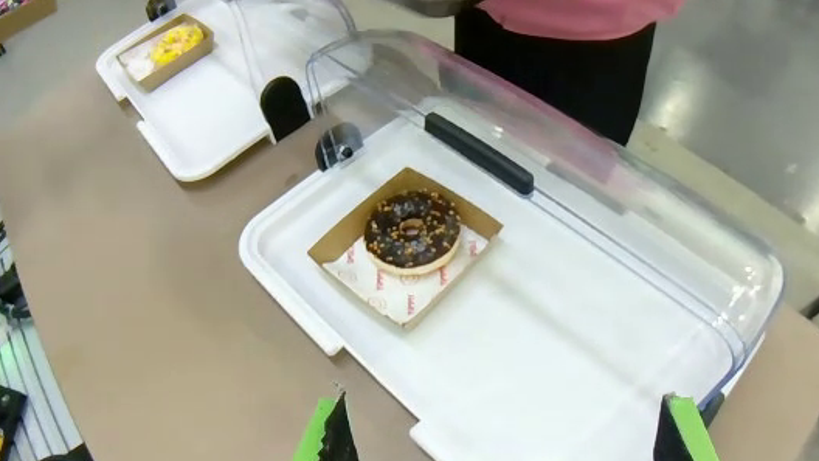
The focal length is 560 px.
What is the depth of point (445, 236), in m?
0.528
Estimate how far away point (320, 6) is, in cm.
60.2
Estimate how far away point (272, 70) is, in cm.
61.5
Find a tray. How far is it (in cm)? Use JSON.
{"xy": [531, 385], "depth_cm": 47.1}
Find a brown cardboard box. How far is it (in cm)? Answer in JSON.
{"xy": [334, 242], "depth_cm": 53.2}
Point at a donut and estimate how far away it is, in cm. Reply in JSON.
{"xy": [414, 227], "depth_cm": 53.6}
